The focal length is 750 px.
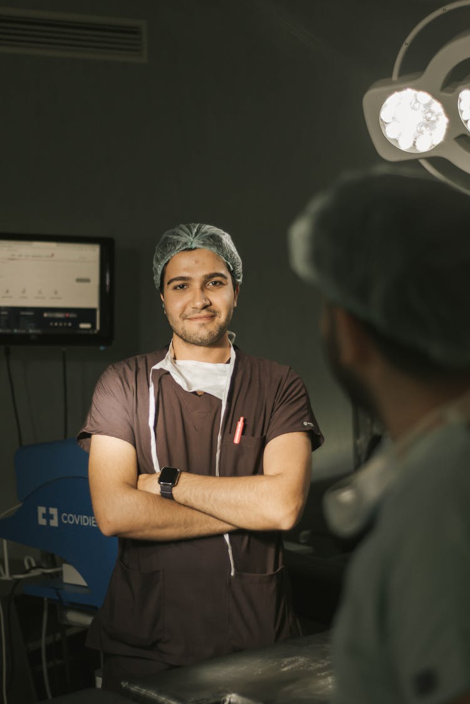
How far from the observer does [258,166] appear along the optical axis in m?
3.08

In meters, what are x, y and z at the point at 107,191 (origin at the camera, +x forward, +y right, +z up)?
(2.89, -0.49, 0.62)

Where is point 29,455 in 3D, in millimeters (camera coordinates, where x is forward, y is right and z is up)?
(2246, -614, -310)

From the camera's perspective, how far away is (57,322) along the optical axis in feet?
8.71

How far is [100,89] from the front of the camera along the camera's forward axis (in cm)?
288

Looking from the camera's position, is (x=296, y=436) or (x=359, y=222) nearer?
(x=359, y=222)

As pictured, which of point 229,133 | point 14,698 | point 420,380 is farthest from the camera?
point 229,133

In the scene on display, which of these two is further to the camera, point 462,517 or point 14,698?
point 14,698

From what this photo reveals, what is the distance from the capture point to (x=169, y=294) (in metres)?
1.89

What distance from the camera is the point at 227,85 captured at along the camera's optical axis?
3039 mm

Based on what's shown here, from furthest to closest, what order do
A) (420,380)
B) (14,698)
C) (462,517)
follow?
(14,698) → (420,380) → (462,517)

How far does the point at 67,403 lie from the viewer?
9.30 ft

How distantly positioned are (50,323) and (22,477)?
0.61 metres

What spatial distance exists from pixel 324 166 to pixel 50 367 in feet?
4.60

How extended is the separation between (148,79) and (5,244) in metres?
0.90

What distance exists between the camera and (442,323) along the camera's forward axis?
645 mm

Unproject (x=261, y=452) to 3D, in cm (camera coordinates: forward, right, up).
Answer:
(177, 6, -24)

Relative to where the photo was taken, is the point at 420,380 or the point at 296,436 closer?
the point at 420,380

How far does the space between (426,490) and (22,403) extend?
7.89ft

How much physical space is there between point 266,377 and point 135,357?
13.5 inches

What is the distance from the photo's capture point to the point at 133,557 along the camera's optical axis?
170 cm

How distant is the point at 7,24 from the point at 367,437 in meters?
2.08

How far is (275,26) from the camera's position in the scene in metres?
3.08
